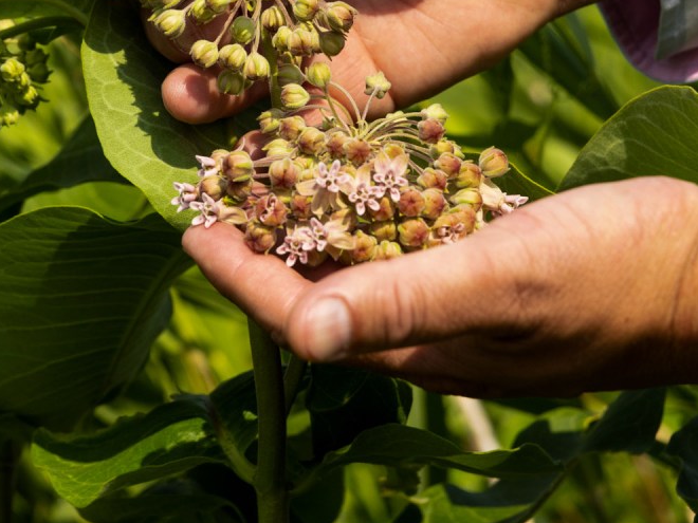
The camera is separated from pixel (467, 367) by 30.8 in.
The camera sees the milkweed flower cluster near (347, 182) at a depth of 30.4 in.
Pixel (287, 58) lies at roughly 31.5 in from the camera.
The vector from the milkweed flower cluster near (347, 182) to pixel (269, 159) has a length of 1.1 in.
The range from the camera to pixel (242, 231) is 30.1 in.
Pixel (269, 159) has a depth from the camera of 30.0 in.
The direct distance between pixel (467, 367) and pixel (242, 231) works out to 3.3 in.
